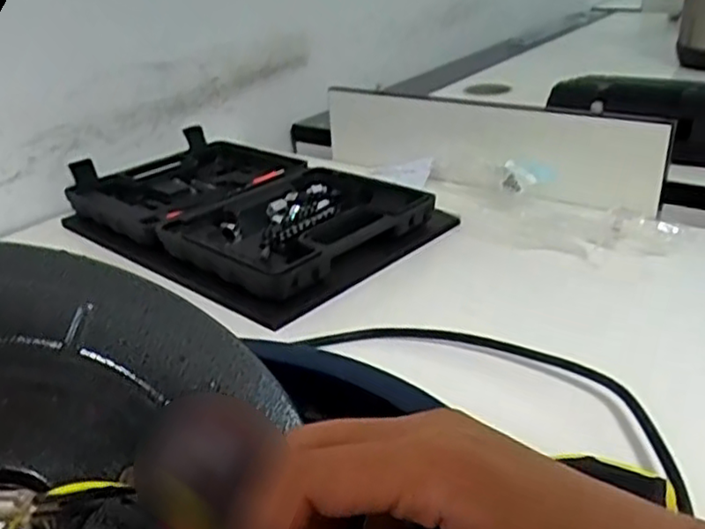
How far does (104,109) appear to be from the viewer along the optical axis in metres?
0.775

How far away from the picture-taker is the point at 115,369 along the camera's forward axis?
0.252 m

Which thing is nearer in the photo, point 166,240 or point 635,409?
point 635,409

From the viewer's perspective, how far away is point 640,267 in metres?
0.588

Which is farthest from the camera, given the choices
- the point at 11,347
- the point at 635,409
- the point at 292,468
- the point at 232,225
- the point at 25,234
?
the point at 25,234

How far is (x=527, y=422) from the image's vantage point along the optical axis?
43.7 centimetres

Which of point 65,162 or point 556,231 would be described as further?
point 65,162

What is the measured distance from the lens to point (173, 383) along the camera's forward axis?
0.849ft

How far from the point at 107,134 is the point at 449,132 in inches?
15.48

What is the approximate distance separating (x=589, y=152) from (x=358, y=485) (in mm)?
624

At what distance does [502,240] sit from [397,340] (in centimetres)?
19.4

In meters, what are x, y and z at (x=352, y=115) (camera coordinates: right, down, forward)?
(-0.001, -0.180, 0.806)

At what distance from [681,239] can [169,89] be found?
60.6 cm

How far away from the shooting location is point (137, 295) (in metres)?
0.277

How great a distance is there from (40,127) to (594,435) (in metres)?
0.619

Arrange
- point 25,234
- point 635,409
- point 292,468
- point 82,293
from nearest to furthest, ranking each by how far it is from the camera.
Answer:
point 292,468 → point 82,293 → point 635,409 → point 25,234

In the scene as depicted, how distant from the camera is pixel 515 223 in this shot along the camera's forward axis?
634 millimetres

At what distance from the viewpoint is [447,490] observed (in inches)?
6.60

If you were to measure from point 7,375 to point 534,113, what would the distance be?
1.944 ft

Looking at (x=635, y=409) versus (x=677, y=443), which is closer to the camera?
(x=635, y=409)

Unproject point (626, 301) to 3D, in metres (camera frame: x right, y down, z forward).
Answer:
(0.250, 0.034, 0.610)

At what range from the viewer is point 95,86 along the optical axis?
0.762 metres

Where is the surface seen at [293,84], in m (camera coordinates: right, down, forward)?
(-0.091, -0.279, 1.035)
